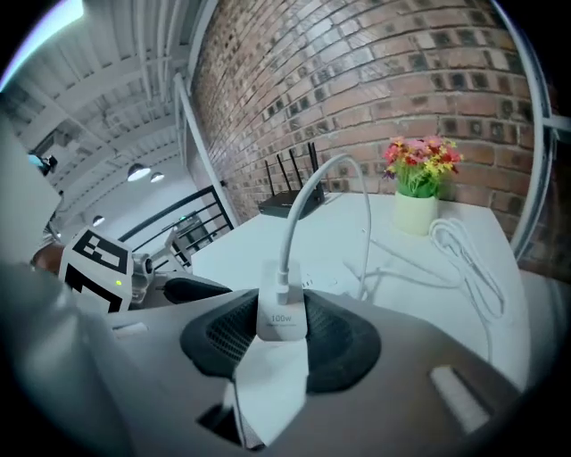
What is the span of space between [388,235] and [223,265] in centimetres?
41.1

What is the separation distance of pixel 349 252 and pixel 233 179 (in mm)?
1430

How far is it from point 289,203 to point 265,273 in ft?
1.272

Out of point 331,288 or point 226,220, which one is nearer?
point 331,288

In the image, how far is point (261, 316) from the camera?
0.273 feet

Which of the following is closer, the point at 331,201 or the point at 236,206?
the point at 331,201

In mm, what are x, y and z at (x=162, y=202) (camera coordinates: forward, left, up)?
(3535, 4088, 809)

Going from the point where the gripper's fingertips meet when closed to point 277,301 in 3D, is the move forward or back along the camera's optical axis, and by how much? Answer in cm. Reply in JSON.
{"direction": "back", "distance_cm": 1.9}

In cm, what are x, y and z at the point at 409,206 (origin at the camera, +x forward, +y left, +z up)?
(20.1, -23.9, 3.8)

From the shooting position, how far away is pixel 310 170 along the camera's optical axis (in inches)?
23.32

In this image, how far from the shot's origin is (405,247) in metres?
0.199

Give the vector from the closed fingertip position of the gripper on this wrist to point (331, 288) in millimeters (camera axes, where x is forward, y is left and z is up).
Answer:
(76, -76, -40)

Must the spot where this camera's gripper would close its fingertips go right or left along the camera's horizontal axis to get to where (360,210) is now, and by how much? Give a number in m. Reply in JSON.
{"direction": "right", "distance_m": 0.231}

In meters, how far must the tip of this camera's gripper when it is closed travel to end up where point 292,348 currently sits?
0.103

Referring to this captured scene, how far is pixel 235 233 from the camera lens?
1.672 ft

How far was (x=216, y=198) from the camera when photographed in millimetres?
1676

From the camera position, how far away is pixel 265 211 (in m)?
0.567

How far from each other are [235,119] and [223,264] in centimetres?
99.6

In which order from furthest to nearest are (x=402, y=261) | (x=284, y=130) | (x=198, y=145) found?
(x=198, y=145) > (x=284, y=130) > (x=402, y=261)

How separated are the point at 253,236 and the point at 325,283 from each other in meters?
0.297

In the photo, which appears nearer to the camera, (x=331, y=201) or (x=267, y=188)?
(x=331, y=201)

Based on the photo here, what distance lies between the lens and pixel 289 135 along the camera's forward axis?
562 mm

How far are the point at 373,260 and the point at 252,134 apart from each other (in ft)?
2.978

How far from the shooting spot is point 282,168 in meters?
0.614

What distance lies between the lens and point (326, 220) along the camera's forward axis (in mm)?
376

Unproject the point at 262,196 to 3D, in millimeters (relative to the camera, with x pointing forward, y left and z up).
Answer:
(1071, 183, 241)

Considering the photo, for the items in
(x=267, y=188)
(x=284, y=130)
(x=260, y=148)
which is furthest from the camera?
(x=267, y=188)
